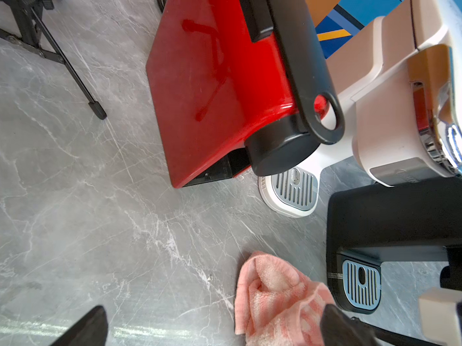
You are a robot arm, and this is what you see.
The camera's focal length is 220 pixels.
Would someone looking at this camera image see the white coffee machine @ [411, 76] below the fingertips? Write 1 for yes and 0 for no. 0
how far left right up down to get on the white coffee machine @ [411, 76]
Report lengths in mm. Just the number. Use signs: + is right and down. (+175, -86)
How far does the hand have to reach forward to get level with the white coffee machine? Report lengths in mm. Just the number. 157
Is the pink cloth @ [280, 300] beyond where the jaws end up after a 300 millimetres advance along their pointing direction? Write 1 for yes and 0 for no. 0
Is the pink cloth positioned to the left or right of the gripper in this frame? right
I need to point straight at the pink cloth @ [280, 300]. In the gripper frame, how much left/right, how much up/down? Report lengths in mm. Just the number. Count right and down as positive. (+84, +157)
